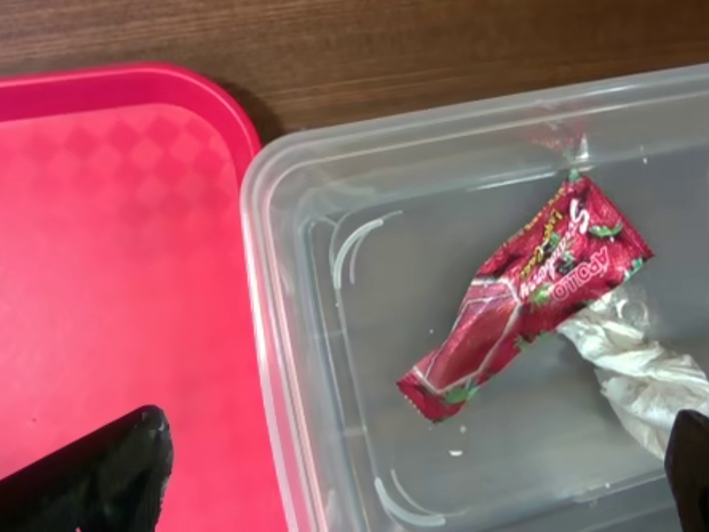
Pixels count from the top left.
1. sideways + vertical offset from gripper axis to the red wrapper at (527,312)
Go 5.0 centimeters to the right and 5.8 centimeters down.
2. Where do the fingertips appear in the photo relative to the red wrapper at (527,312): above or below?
The fingertips appear below the red wrapper at (527,312) in the photo.
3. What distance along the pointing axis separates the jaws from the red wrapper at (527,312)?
Approx. 13.4 centimeters.
